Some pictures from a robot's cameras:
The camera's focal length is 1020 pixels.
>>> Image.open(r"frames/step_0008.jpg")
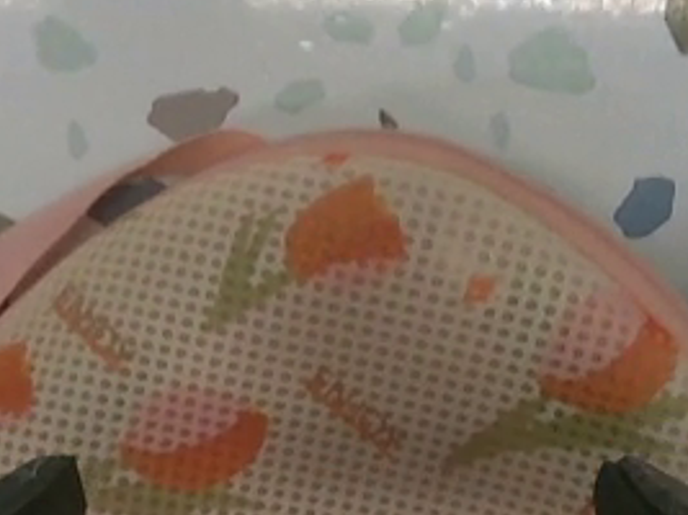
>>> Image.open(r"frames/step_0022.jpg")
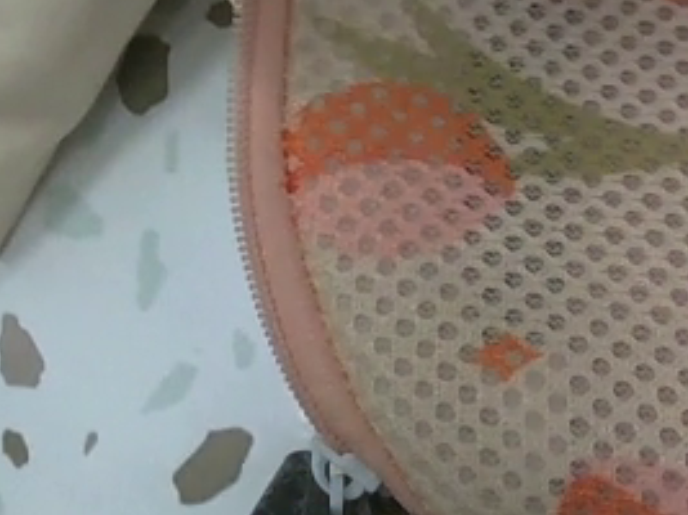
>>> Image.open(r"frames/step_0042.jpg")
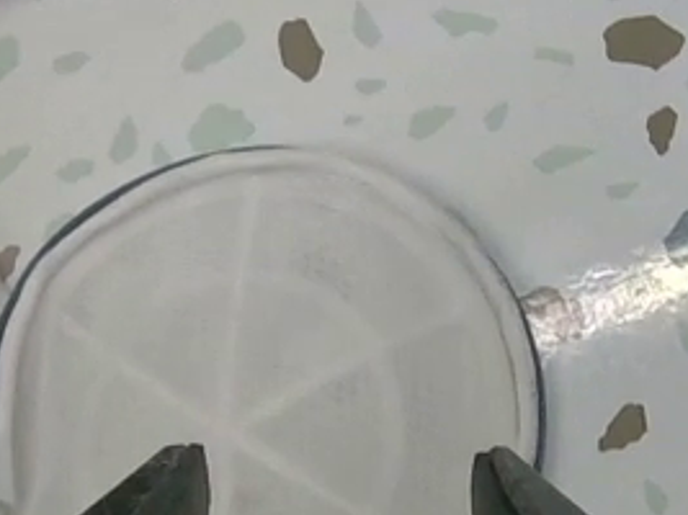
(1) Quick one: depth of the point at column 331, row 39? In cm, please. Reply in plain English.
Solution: Close to 30.7 cm.
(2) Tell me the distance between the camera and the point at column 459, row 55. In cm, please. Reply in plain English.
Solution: Around 29.8 cm.
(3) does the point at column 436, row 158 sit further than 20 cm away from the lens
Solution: Yes
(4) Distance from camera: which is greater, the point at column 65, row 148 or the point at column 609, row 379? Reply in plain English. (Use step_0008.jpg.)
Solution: That would be the point at column 65, row 148.
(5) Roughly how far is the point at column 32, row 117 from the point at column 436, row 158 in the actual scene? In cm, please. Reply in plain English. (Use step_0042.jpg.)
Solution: Roughly 12.8 cm.
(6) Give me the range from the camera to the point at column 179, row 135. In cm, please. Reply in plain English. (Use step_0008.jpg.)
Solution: I'd say 23.7 cm.
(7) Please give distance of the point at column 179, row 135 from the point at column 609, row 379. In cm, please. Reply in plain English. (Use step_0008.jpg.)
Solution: I'd say 11.2 cm.
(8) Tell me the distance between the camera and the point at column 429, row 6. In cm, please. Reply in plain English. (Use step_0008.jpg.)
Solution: 23.2 cm.
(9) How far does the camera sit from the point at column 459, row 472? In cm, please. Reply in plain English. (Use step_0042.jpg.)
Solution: It's roughly 26.3 cm from the lens.
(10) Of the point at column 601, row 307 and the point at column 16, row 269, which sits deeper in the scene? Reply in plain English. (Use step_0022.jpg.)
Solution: The point at column 16, row 269 is deeper.
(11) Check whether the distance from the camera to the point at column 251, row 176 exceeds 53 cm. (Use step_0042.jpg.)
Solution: No
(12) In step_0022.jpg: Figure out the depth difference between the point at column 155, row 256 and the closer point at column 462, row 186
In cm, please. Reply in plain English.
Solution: My estimate is 10.1 cm.
